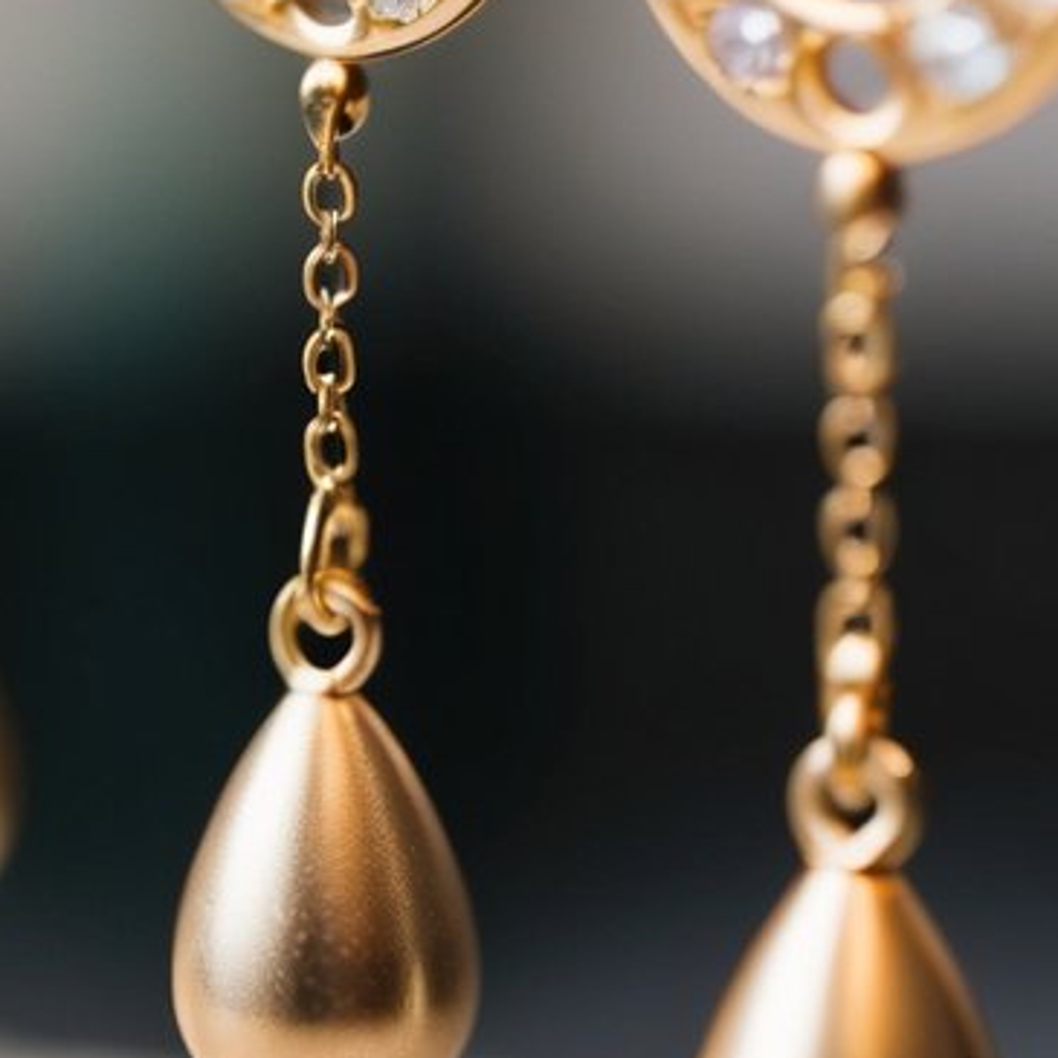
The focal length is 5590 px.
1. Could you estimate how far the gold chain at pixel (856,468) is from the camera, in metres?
0.124 metres.
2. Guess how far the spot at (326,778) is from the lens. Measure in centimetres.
That's 13.4 centimetres.
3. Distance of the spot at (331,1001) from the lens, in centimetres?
It's 13.3 centimetres away.
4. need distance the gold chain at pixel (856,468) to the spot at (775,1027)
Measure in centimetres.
Looks like 1.3 centimetres.
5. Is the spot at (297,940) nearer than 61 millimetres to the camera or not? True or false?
false
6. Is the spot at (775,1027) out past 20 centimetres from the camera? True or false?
false
